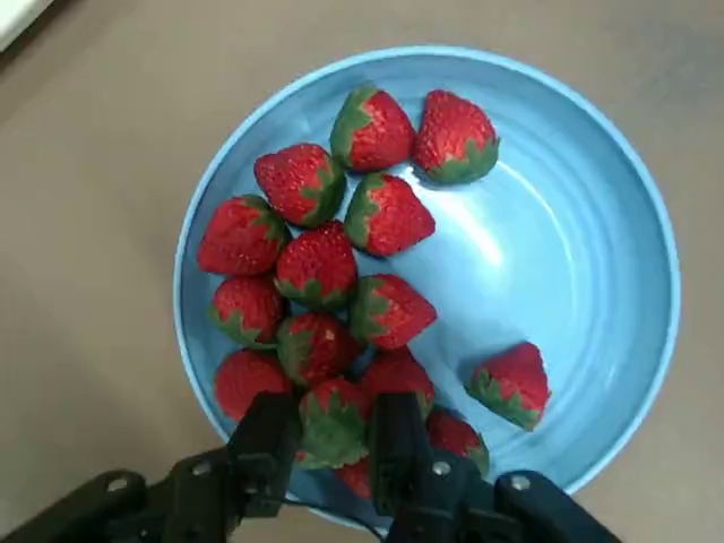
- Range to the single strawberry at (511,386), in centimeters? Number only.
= 16.9
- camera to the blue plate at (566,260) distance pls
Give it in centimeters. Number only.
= 18.5
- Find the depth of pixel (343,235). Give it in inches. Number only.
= 6.9
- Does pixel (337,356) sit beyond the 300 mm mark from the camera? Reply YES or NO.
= NO
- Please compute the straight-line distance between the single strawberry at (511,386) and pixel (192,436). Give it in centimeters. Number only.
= 15.4
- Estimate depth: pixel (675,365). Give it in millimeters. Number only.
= 194
